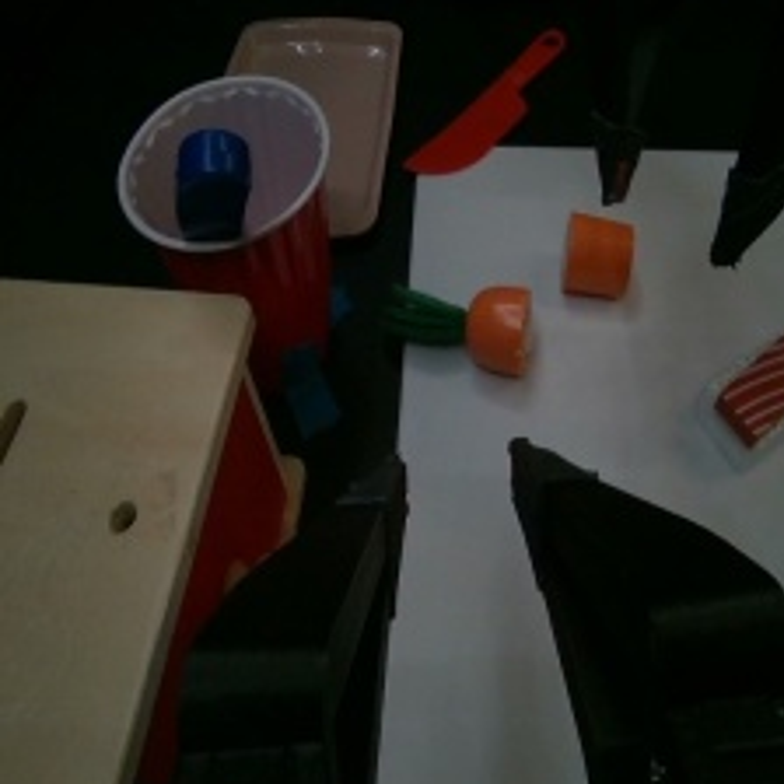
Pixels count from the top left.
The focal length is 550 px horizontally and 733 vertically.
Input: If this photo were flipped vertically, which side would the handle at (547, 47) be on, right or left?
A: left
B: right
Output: B
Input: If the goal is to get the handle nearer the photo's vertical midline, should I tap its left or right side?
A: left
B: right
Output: B
